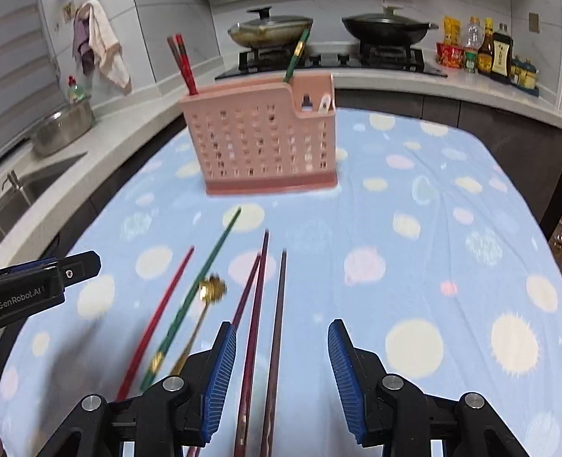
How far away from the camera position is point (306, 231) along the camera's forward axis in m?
0.311

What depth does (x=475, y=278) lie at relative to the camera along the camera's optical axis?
233mm

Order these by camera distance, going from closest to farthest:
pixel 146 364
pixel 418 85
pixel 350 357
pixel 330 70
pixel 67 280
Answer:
1. pixel 350 357
2. pixel 67 280
3. pixel 146 364
4. pixel 418 85
5. pixel 330 70

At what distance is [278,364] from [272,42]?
997 millimetres

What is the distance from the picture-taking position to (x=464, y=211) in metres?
0.307

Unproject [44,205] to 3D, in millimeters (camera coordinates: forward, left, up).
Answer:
(369, 417, 56)

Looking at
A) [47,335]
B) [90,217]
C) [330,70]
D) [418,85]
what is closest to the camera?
[47,335]

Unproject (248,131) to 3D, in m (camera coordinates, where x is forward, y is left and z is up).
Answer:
(0.322, 0.038, 0.116)

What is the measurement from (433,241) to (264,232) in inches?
7.45

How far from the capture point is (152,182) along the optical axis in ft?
1.467

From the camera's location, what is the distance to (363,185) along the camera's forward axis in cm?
36.6

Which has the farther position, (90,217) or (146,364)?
(90,217)

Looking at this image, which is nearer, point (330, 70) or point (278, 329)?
point (278, 329)

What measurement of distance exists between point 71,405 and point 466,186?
55.6cm

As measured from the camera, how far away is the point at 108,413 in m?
0.058

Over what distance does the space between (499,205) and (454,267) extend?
16.6 centimetres

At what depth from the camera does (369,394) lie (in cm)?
6.9

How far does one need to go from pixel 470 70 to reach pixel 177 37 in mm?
1139

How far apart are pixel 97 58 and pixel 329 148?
2.919 feet

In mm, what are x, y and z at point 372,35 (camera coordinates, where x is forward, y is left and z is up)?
(769, -307, 674)

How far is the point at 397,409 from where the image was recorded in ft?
0.196

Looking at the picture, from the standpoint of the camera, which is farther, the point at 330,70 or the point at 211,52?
the point at 211,52

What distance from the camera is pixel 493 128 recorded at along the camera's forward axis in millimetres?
655
